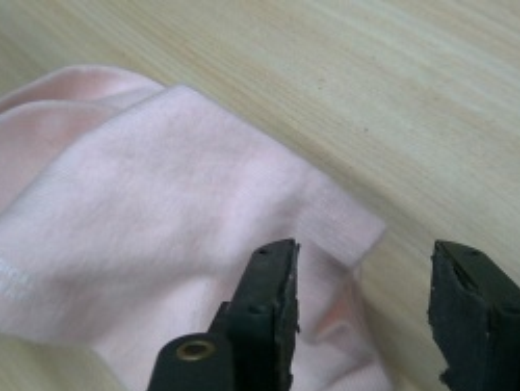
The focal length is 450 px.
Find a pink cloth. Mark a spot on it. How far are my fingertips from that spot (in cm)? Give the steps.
Where the fingertips would meet: pixel (361, 275), depth ≈ 11.2 cm
Pink cloth: pixel (123, 192), depth ≈ 11.5 cm
Ahead = object depth − fingertip depth = 11.5 − 11.2 = 0.3 cm
Right of the fingertips ≈ -6.0 cm
Down from the fingertips ≈ -2.1 cm
Straight-line distance = √(ahead² + right² + down²) = √(0.3² + (-6.0)² + (-2.1)²) = 6.4 cm
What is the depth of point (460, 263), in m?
0.090
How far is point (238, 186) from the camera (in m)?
0.121
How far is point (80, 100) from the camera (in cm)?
17.4
